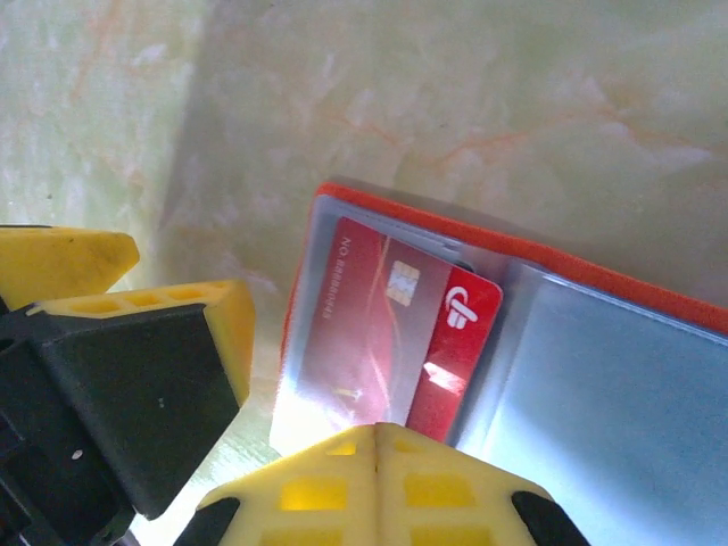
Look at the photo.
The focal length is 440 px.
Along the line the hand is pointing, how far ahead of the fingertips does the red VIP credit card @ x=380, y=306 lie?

Roughly 1.9 in

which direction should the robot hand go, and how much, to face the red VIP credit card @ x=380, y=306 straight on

0.1 in to the right, 0.3 in up

